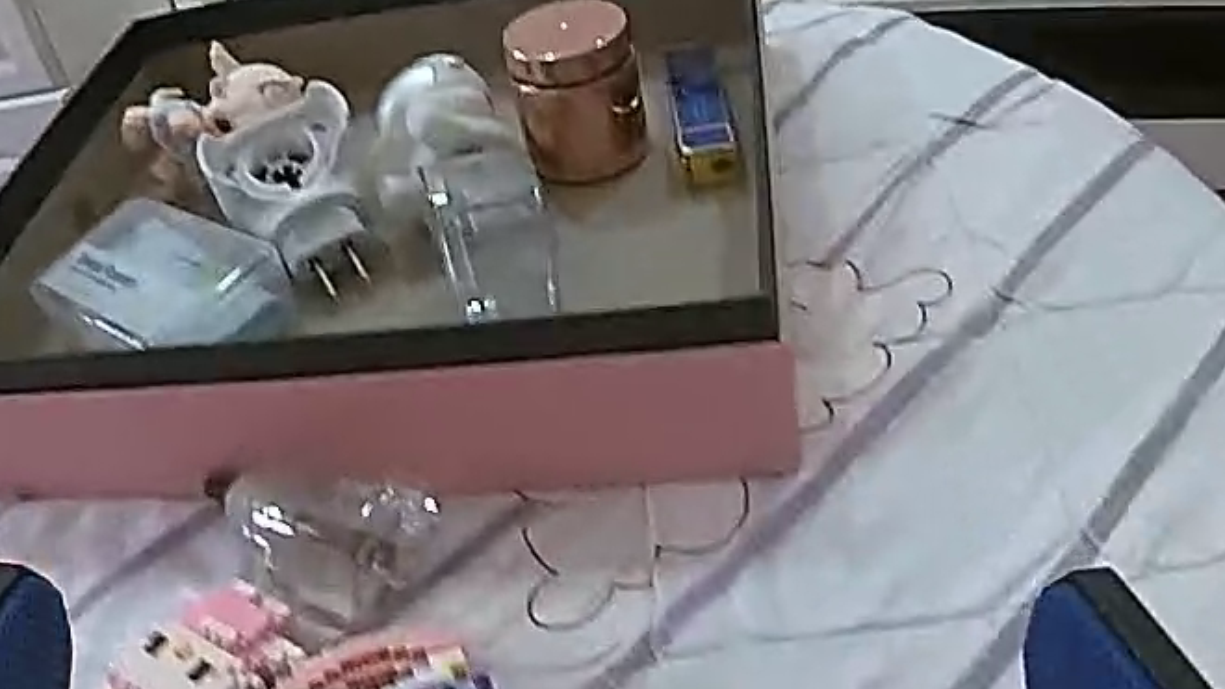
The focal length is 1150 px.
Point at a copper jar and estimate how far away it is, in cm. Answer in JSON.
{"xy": [576, 67], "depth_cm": 38.8}
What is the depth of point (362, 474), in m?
0.314
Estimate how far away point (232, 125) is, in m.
0.438
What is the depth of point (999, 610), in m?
0.245
